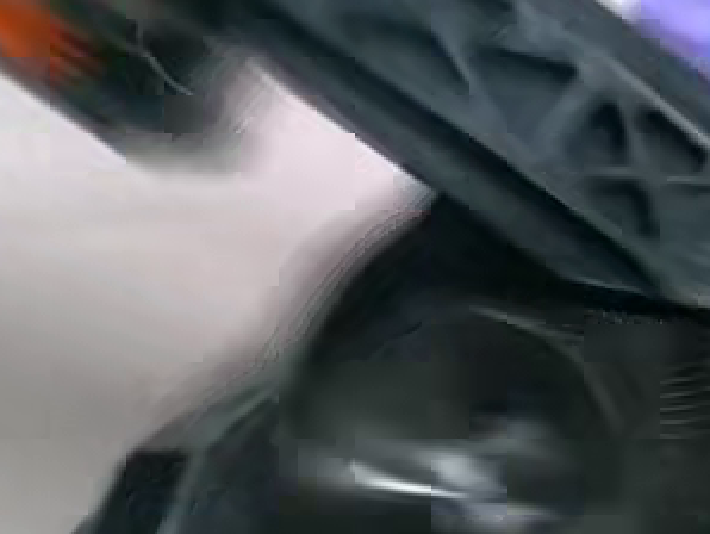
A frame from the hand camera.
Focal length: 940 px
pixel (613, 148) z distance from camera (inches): 4
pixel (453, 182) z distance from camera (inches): 4
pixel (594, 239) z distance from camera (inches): 4
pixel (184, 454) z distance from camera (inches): 3
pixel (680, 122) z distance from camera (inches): 4
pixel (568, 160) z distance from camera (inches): 4
